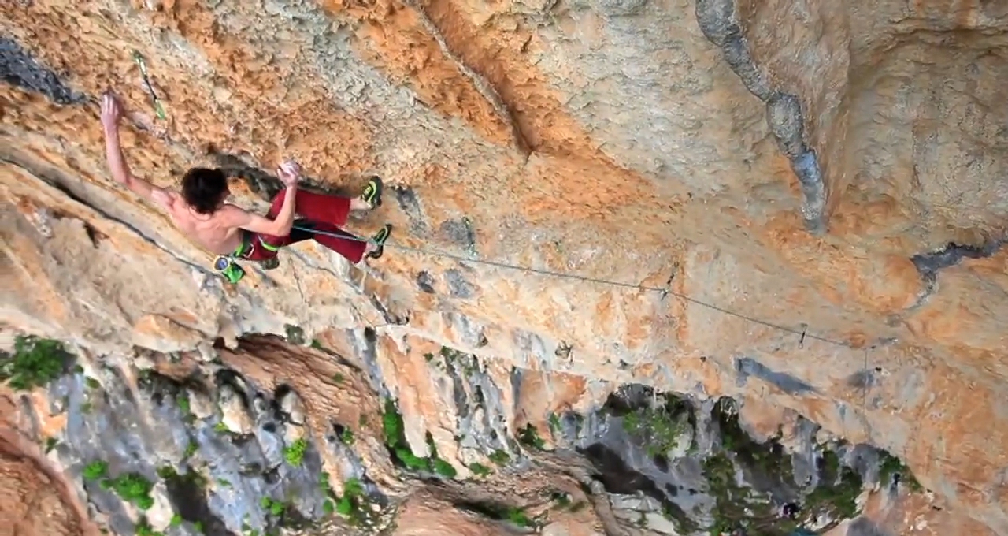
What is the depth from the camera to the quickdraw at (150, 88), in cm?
283.4
